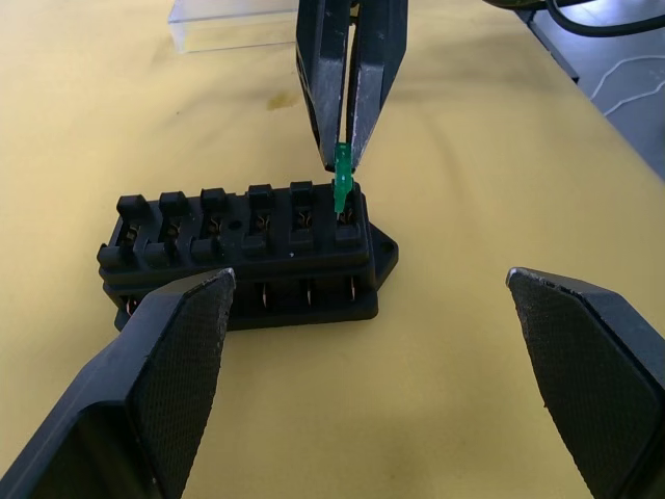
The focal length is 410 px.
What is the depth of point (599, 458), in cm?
6.9
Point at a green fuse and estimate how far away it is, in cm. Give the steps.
Position in the image: (341, 185)
Edges: (343, 142), (343, 211)
Span in the image = 211 − 142 = 69 px
Actual span ≈ 2.4 cm
Depth = focal length × actual span ÷ span in the image = 410 × 2.4 ÷ 69 = 14.3 cm
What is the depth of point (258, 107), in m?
0.24
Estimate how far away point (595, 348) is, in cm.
6.9
